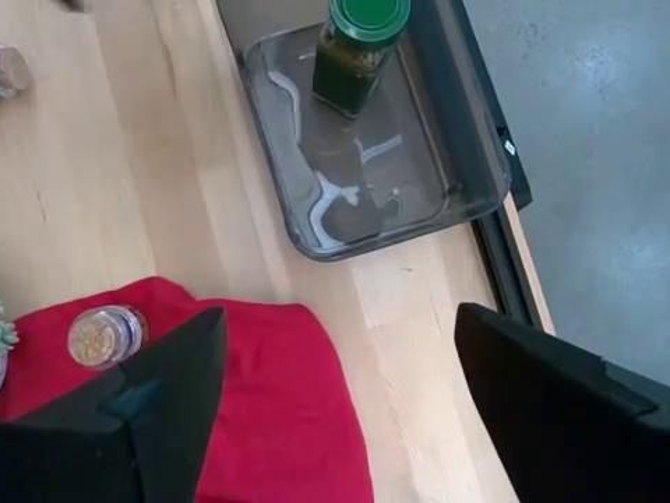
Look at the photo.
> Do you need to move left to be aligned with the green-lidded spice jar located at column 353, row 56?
No
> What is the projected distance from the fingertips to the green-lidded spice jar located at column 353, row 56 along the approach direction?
~19.5 cm
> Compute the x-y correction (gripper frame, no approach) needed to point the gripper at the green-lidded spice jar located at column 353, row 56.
Right 2.5 cm, up 7.1 cm
